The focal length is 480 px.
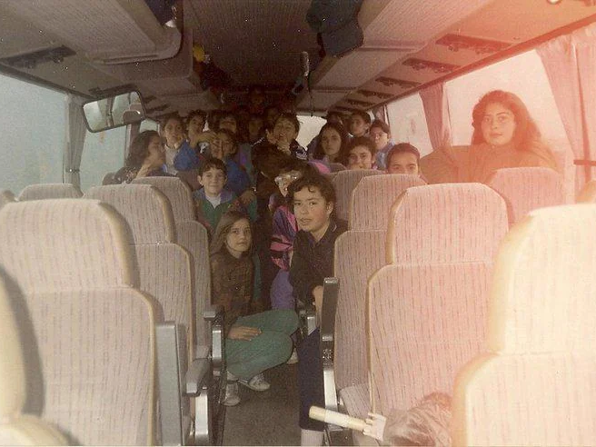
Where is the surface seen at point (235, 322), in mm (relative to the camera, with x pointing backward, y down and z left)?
(-2917, 601, 379)

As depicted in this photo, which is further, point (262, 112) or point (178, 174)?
point (262, 112)

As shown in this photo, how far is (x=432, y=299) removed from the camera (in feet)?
5.17

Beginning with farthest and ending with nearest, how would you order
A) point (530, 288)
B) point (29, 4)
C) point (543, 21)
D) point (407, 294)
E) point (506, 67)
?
point (506, 67)
point (543, 21)
point (29, 4)
point (407, 294)
point (530, 288)

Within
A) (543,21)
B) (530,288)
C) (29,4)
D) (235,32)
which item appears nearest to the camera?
(530,288)

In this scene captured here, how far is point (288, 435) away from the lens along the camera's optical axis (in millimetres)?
2638

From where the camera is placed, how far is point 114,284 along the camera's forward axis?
4.34ft

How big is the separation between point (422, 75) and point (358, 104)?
1.42 m

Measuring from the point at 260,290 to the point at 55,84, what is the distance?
1.81 meters

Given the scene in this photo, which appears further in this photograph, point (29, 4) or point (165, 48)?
point (165, 48)

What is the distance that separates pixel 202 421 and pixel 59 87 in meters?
1.86

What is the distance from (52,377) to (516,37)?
291 centimetres

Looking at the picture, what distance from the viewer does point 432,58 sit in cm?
347

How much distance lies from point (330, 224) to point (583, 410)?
6.31 feet

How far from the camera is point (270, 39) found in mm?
4804

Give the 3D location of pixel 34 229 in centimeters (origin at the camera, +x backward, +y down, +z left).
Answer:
(-123, 2, 67)

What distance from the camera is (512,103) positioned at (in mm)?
2697

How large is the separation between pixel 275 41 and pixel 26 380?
4.62m

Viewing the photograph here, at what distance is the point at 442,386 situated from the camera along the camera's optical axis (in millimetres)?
1632

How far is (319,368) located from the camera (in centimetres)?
226

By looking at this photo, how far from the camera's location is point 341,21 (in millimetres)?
2624

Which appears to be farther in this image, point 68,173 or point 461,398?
point 68,173

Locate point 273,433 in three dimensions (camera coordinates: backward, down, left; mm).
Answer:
(-2646, 1166, 138)
